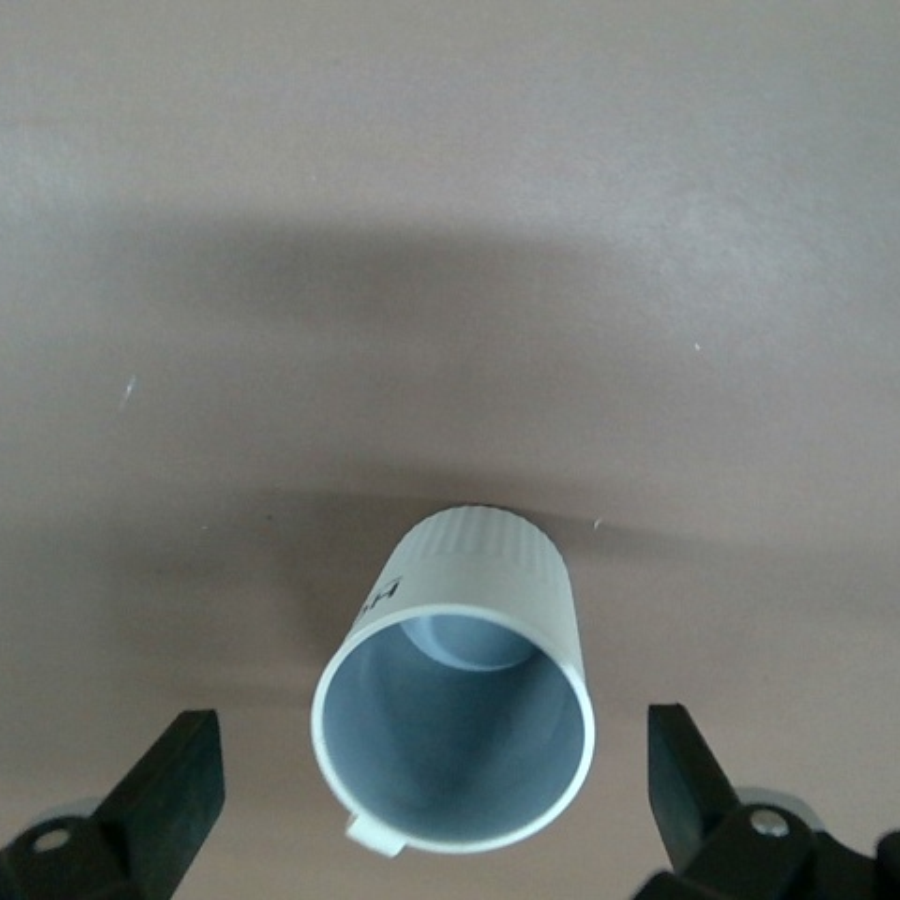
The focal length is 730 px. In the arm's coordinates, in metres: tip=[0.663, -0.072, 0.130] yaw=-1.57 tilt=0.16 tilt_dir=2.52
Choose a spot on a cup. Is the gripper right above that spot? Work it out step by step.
Cup: pixel (464, 696)
Spot straight below the gripper: (459, 625)
Offset right in the image ≈ -0.008 m
Offset up in the image ≈ -0.068 m
Image right, in the arm's axes = (cos(yaw), sin(yaw)) = (cos(-1.57), sin(-1.57)) = (0.001, -1.000)
Image up, in the arm's axes = (-sin(yaw), cos(yaw)) = (1.000, 0.001)
Move = offset right * image right + offset up * image up = -0.008 * (0.001, -1.000) + (-0.068) * (1.000, 0.001) = (-0.068, 0.008) m
New position = tip + move = (0.663, -0.072) + (-0.068, 0.008) = (0.595, -0.064) m
Length of the move = sqrt((-0.068)^2 + 0.008^2) = 0.068 m
Lined up (within 0.02 m)? 0.068 >= 0.02, so no
